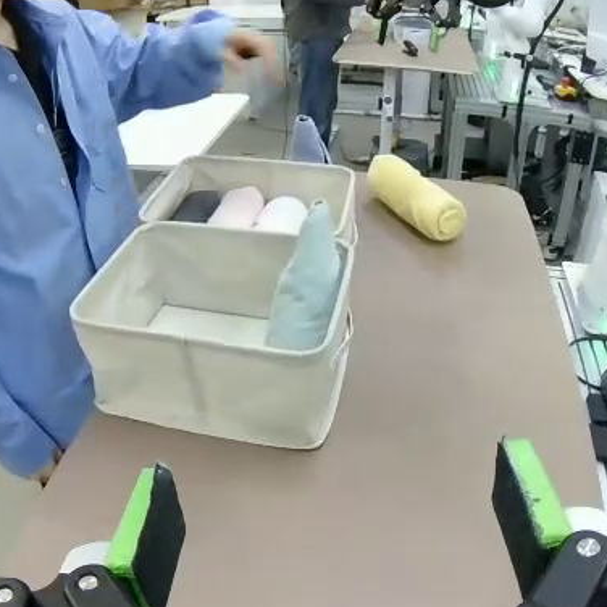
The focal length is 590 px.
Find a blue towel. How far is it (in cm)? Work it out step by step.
Location: (310, 281)
Edges: (283, 271), (339, 285)
Size in the image = √((339 - 283)² + (285 - 271)²) = 58 px
Real size ≈ 6.5 cm
Depth = focal length · real size / size in the image = 590 · 6.5 / 58 = 66.1 cm
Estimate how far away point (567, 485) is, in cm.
56.0
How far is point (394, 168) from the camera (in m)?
1.041
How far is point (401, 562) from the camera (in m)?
0.506
